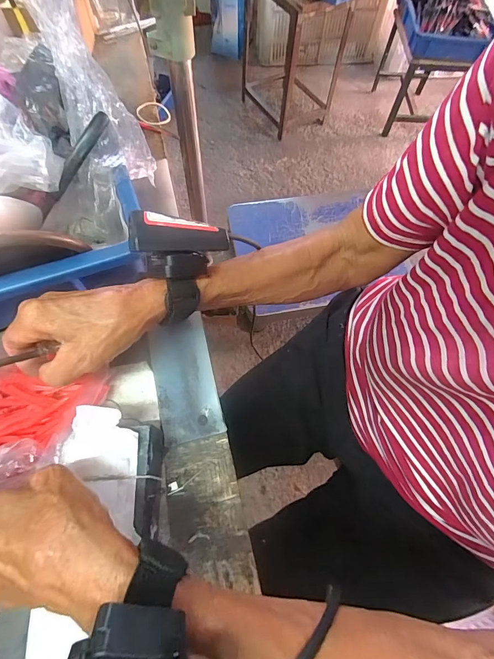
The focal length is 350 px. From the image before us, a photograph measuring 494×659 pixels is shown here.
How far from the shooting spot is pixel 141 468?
0.836 ft

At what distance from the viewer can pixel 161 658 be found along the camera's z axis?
139 millimetres

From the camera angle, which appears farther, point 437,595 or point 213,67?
point 213,67

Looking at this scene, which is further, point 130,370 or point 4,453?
point 130,370

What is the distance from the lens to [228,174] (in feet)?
4.281

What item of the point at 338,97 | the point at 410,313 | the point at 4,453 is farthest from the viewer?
the point at 338,97

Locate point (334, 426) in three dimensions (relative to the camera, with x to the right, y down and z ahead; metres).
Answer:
(0.101, 0.111, 0.410)

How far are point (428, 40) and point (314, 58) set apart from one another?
689mm

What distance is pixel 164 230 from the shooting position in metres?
0.245

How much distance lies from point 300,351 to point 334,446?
11.8 centimetres

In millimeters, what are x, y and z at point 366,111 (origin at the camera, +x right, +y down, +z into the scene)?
(511, -933, 1444)

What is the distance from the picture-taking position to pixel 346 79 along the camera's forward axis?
5.070 ft

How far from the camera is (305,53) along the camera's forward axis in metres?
1.522

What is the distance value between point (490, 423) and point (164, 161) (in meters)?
0.423

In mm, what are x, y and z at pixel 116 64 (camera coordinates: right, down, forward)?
(-201, -409, 527)

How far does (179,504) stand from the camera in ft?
0.932

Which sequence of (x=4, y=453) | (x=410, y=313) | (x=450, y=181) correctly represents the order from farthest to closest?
1. (x=410, y=313)
2. (x=4, y=453)
3. (x=450, y=181)

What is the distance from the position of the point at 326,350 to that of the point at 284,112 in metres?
1.243

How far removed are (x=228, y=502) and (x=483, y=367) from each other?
21.0cm

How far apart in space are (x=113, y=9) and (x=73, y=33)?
34.6 centimetres

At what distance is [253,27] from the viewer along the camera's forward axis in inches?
64.54

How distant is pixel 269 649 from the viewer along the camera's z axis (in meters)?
0.163

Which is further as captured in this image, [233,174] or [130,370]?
[233,174]
